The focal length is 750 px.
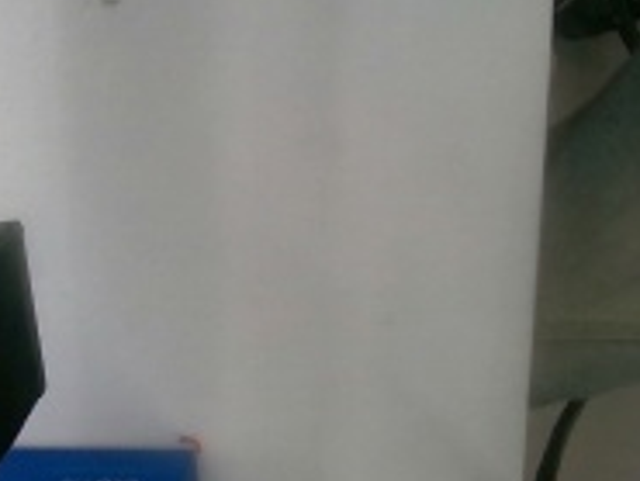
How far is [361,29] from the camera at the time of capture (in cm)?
27.4

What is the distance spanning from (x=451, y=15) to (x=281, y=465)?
202mm

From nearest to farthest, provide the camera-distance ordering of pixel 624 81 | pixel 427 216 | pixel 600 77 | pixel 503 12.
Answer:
pixel 503 12 < pixel 427 216 < pixel 624 81 < pixel 600 77

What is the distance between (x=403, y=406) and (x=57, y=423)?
0.494ft

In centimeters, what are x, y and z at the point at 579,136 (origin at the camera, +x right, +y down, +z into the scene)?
(15.6, -6.3, 44.8)

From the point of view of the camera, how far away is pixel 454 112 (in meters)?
0.28

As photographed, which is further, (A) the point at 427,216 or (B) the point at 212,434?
(B) the point at 212,434

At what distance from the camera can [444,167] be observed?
289 mm

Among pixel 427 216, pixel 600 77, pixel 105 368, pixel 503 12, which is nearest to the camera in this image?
pixel 503 12

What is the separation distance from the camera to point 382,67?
0.28 m

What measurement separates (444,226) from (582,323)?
6.82 inches

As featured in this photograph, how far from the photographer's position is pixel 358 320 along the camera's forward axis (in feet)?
1.02

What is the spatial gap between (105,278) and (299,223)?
8.3 cm

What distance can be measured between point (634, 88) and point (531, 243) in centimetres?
20.2

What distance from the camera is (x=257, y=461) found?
13.12 inches

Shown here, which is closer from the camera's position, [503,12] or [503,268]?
[503,12]

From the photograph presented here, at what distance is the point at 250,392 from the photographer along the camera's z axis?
0.32 meters

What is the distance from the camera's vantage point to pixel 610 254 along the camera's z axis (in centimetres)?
42.1

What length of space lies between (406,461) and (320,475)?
3.9 cm

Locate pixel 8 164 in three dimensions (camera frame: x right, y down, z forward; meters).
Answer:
(-0.122, -0.030, 0.294)

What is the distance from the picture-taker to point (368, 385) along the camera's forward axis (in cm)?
32.0

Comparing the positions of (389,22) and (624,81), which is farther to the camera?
(624,81)

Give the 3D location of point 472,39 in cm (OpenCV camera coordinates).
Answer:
(5.6, -7.4, 27.4)
